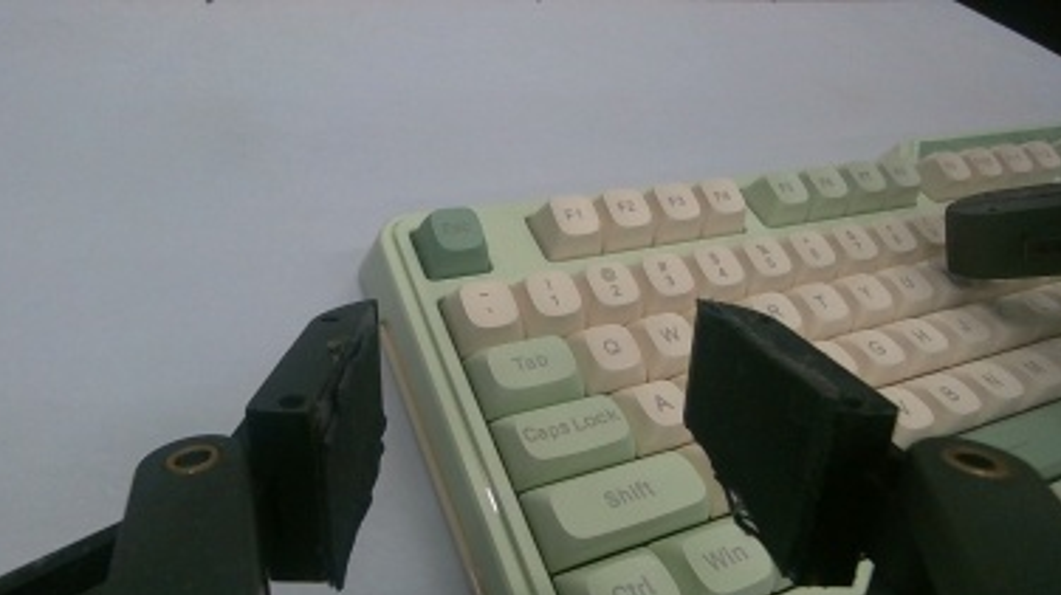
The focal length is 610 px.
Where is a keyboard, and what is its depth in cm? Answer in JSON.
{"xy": [534, 291], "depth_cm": 16.3}
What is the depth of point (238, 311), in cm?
19.1
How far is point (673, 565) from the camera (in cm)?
12.6
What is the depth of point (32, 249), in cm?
19.6
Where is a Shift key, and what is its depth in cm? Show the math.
Location: (613, 508)
Opposite edges: (604, 468), (630, 545)
Apparent size = sqrt((630 - 604)^2 + (545 - 468)^2) = 81 px
Actual size ≈ 1.7 cm
Depth = focal length * actual size / apparent size = 610 * 1.7 / 81 = 12.8 cm
